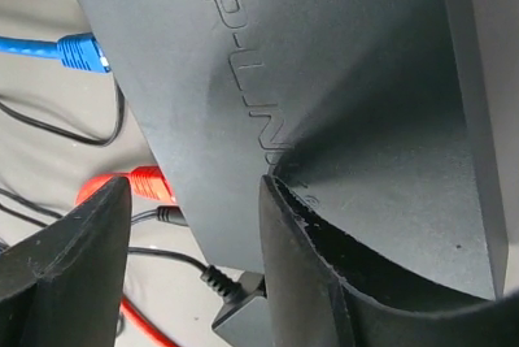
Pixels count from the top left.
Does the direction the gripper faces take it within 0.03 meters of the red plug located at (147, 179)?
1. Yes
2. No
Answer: 2. No
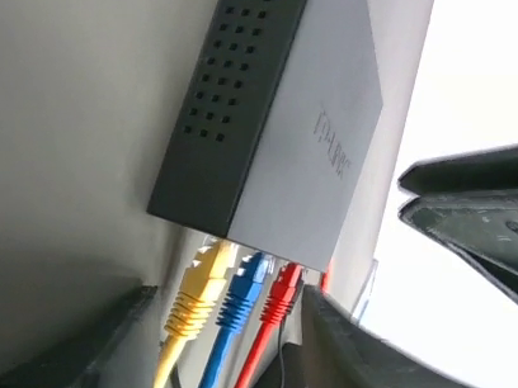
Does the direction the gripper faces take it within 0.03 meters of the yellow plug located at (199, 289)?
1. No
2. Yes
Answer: 2. Yes
